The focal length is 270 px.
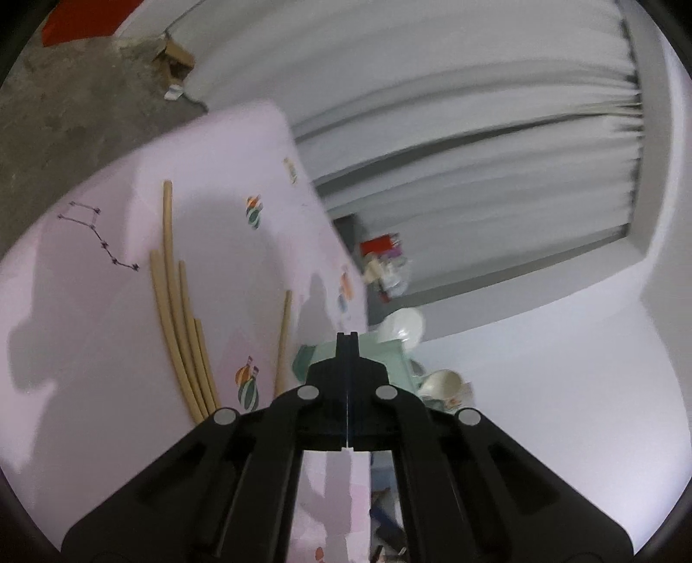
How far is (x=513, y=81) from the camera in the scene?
753 millimetres

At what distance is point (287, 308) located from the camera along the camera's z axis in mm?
345

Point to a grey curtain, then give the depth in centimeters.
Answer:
(475,129), 88.9 centimeters

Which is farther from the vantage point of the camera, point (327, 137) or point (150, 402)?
point (327, 137)

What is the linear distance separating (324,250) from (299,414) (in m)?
0.48

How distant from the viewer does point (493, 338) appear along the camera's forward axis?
1476mm

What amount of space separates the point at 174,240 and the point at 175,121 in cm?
94.0

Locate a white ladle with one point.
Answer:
[404, 326]

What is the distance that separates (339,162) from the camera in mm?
1020

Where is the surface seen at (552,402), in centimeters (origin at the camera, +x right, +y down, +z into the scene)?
(152.5, 93.0, 135.5)

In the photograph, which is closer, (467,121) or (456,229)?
(467,121)

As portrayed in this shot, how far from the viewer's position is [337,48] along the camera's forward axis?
2.450 ft

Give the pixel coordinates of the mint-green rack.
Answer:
(384, 359)

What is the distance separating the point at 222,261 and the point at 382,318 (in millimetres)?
1275

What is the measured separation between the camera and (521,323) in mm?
1391

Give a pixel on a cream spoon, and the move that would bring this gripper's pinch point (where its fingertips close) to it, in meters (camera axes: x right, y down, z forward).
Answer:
[440, 383], offset (0.144, 0.128, 0.235)

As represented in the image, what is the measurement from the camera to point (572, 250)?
4.705ft

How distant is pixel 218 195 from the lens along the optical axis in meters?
0.26

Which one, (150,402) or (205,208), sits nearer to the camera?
(150,402)

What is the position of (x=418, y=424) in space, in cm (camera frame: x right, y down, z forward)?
(2.0, 4.2, 6.5)

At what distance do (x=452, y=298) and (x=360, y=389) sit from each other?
1.68 m
